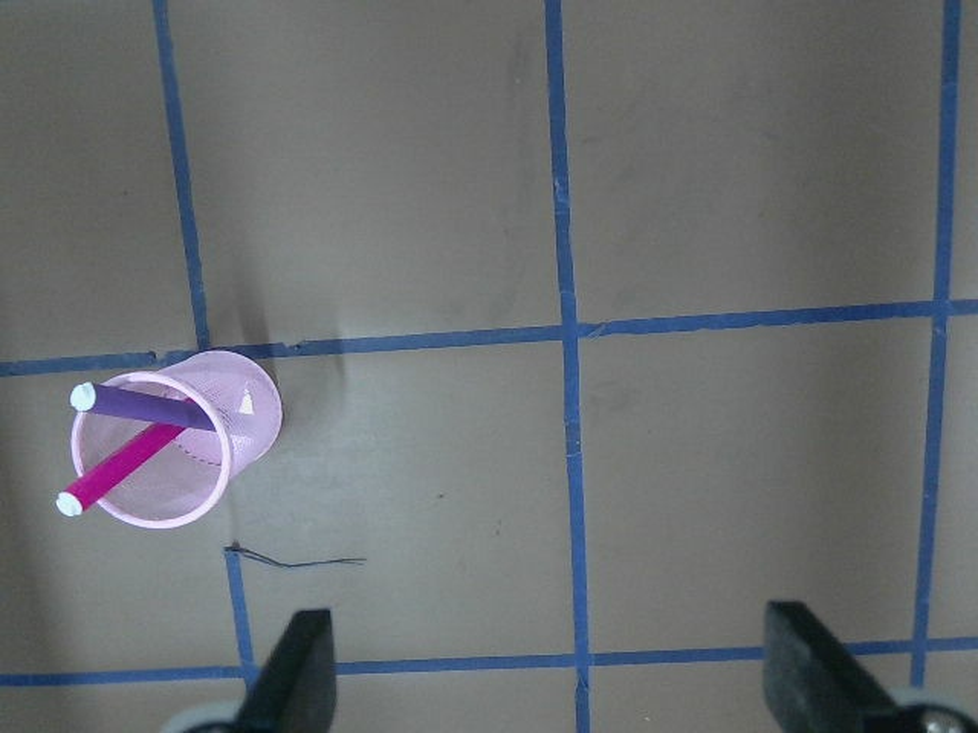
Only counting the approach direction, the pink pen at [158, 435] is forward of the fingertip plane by 10.2 in.
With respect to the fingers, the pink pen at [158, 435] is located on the left.
